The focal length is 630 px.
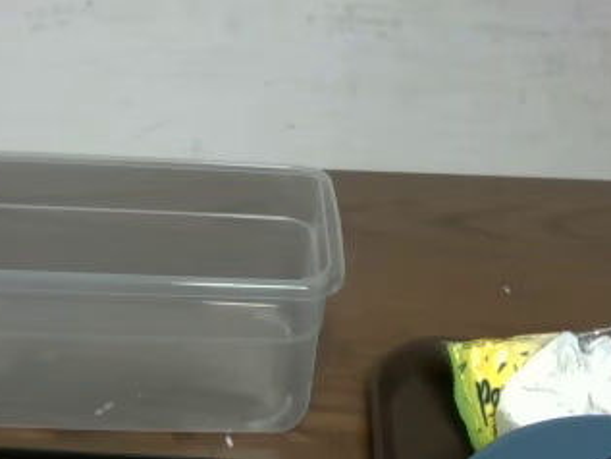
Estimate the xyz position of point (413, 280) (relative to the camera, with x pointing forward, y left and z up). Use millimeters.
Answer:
(460, -79, -38)

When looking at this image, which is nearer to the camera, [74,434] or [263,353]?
[263,353]

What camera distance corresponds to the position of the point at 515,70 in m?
0.593

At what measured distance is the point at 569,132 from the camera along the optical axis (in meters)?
0.624

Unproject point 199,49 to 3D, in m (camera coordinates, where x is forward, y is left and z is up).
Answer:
(0.570, 0.095, 0.161)

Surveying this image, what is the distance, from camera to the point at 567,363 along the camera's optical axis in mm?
330

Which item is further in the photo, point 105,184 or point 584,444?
point 105,184

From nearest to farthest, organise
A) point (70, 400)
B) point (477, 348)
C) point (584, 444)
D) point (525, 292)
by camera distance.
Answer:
point (584, 444)
point (70, 400)
point (477, 348)
point (525, 292)

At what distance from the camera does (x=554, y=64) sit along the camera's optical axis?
0.592 metres

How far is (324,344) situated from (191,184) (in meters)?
0.127

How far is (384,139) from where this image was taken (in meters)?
0.617

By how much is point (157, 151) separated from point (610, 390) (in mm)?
447

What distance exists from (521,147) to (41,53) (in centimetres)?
46.1

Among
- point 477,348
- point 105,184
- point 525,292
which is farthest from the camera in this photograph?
point 525,292

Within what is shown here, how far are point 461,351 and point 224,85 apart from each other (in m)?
0.358

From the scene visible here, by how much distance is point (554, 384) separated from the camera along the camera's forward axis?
320 millimetres

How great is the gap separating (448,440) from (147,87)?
41.8 centimetres

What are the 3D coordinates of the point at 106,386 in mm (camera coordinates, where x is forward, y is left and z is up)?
(298, 96, -76)

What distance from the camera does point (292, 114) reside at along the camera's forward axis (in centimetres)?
60.1

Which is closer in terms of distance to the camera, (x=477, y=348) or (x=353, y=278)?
(x=477, y=348)

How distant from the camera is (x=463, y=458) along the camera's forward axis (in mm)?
308

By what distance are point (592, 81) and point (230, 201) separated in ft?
1.339

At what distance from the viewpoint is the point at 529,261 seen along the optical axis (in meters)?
0.492
